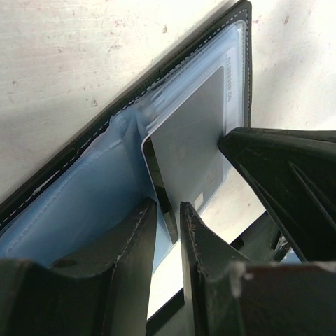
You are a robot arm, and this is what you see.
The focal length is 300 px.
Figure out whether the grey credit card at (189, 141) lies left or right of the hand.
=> right
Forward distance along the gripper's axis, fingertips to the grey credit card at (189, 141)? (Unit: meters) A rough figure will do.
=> ~0.02m
